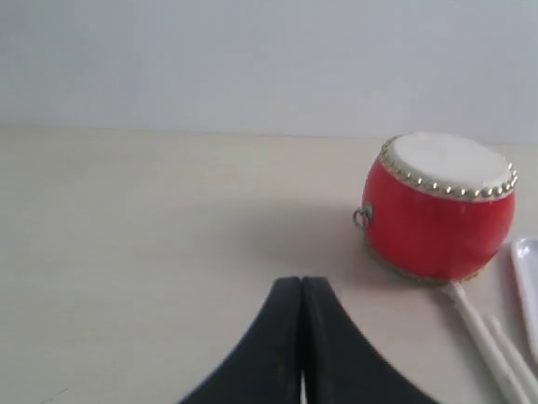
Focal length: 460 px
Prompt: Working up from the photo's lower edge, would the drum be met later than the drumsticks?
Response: Yes

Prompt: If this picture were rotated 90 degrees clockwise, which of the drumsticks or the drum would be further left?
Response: The drumsticks

